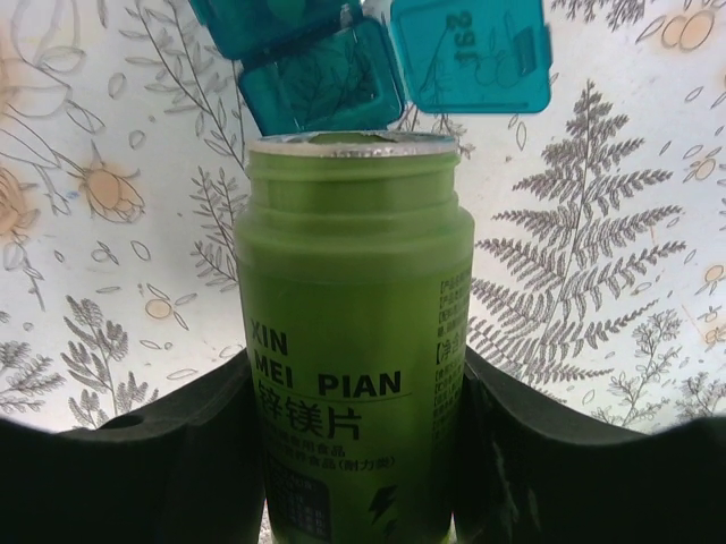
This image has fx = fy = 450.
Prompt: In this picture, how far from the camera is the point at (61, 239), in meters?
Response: I'd estimate 0.149 m.

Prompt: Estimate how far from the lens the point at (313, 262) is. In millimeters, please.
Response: Looks like 73 mm.

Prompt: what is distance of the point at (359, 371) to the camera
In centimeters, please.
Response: Maybe 7.9 cm.

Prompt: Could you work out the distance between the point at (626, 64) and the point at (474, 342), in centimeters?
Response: 11.9 cm

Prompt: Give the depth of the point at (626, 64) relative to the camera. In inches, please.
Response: I'd say 5.6 in.

